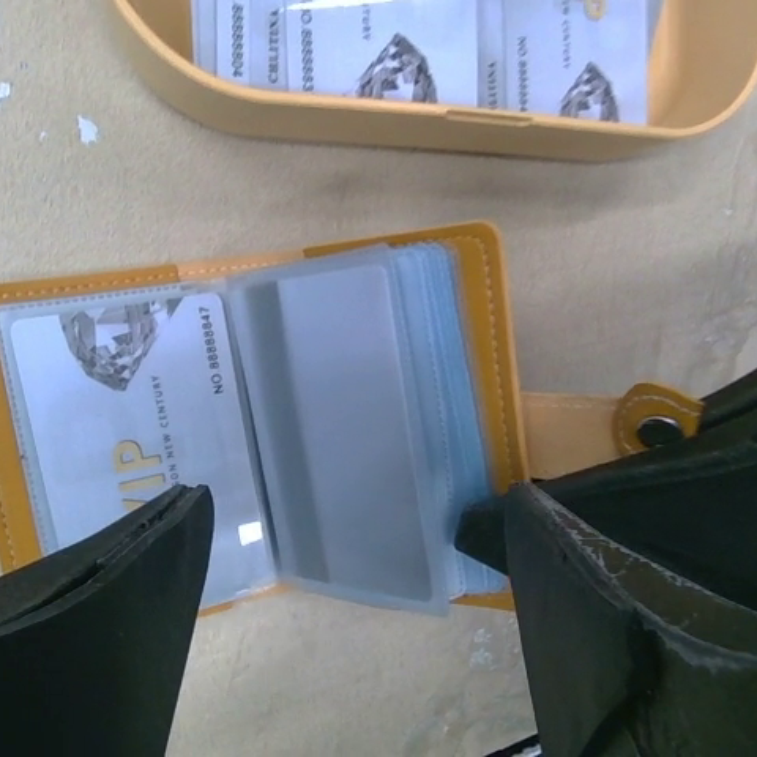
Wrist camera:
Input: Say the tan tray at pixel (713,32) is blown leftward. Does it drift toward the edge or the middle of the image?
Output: the middle
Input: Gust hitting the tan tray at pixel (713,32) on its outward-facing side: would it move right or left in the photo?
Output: left
